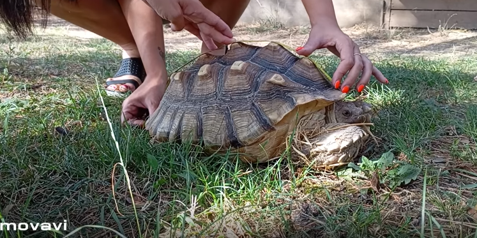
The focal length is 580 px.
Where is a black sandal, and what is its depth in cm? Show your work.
Pixel: (128, 71)
Endpoints: (107, 93), (142, 61)
Apparent size = √((142 − 107)² + (93 − 61)²) = 47 px
Physical size ≈ 10.0 cm
Distance from the camera = focal length × physical size ÷ apparent size = 580 × 10.0 ÷ 47 = 123.4 cm
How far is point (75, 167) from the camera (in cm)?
79.6
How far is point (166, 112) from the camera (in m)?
0.90
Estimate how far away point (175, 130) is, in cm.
86.8
